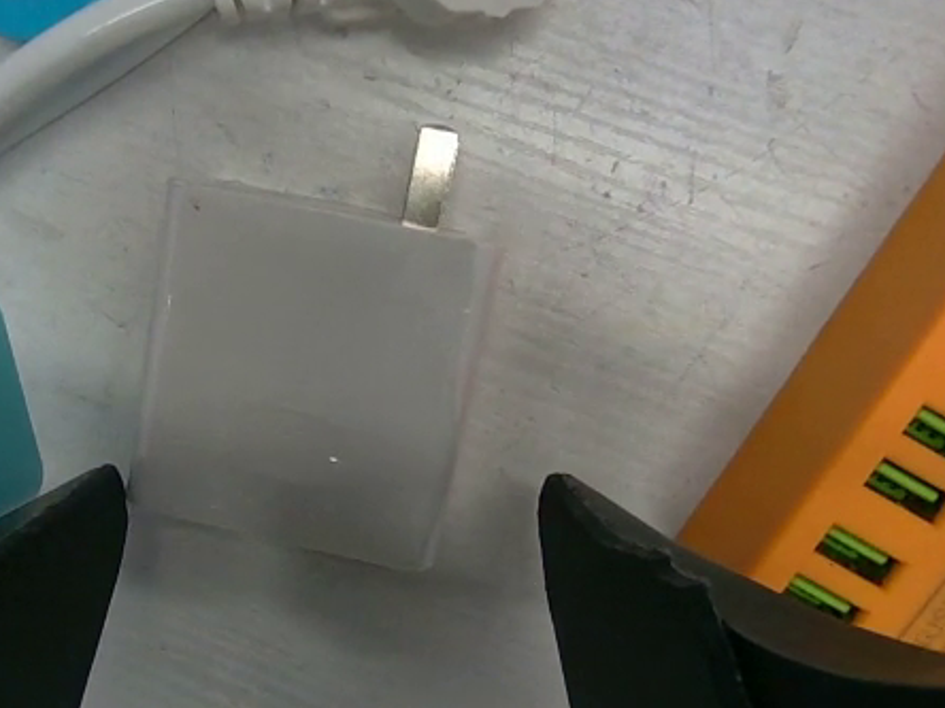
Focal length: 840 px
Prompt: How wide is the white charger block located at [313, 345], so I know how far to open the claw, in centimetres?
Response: 5.2 centimetres

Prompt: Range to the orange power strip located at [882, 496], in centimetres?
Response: 12.5 centimetres

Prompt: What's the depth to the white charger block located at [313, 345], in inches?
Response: 5.3 inches

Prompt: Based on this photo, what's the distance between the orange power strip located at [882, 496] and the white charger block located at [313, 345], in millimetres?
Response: 90 millimetres

